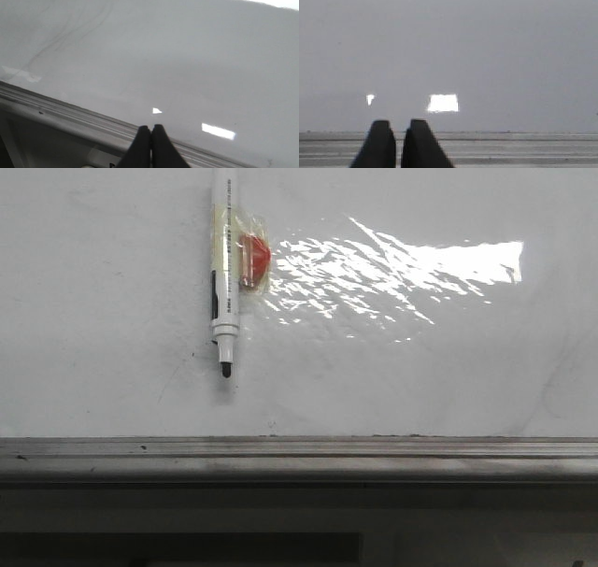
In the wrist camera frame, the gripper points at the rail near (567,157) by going down.
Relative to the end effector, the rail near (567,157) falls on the right.
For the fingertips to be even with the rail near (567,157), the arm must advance 5.1 centimetres.
